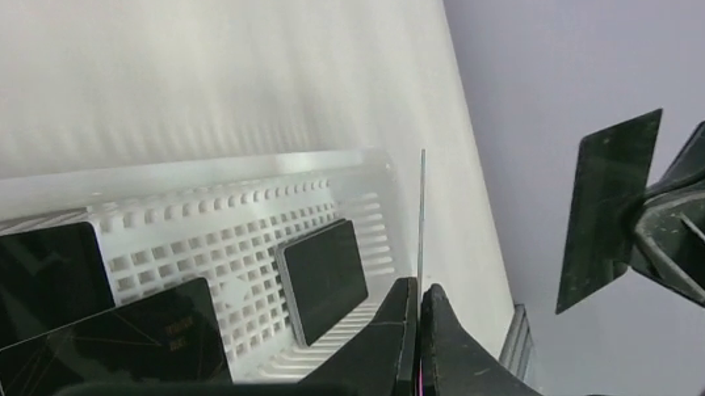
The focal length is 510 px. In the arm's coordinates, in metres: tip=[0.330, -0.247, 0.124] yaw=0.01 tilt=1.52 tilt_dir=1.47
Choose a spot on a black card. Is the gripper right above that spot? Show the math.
Black card: pixel (160, 337)
Going straight down, the gripper lands at: (160, 347)
Error right in the image: about -0.001 m
Error up in the image: about 0.003 m
Image right, in the arm's axes = (cos(yaw), sin(yaw)) = (cos(0.01), sin(0.01)) = (1.000, 0.010)
Image up, in the arm's axes = (-sin(yaw), cos(yaw)) = (-0.010, 1.000)
Move = error right * image right + error up * image up = -0.001 * (1.000, 0.010) + 0.003 * (-0.010, 1.000) = (-0.001, 0.003) m
Target = tip + move = (0.330, -0.247) + (-0.001, 0.003) = (0.329, -0.244) m
Length of the move = sqrt((-0.001)^2 + 0.003^2) = 0.003 m
Lined up (within 0.02 m)? 0.003 < 0.02, so yes
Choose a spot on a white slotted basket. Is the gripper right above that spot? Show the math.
White slotted basket: pixel (218, 232)
Going straight down, the gripper lands at: (160, 347)
Error right in the image: about 0.015 m
Error up in the image: about 0.059 m
Image right, in the arm's axes = (cos(yaw), sin(yaw)) = (cos(0.01), sin(0.01)) = (1.000, 0.010)
Image up, in the arm's axes = (-sin(yaw), cos(yaw)) = (-0.010, 1.000)
Move = error right * image right + error up * image up = 0.015 * (1.000, 0.010) + 0.059 * (-0.010, 1.000) = (0.014, 0.059) m
Target = tip + move = (0.330, -0.247) + (0.014, 0.059) = (0.344, -0.188) m
Length of the move = sqrt(0.014^2 + 0.059^2) = 0.061 m
Lined up (within 0.02 m)? 0.061 >= 0.02, so no
